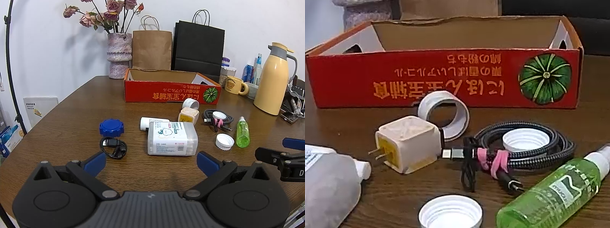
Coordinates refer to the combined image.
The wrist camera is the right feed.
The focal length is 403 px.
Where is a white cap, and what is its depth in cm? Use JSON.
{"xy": [451, 221], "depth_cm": 24.7}
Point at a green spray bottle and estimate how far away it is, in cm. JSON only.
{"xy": [553, 200], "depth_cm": 24.1}
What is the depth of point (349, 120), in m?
0.437
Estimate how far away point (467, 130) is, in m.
0.399
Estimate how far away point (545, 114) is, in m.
0.428
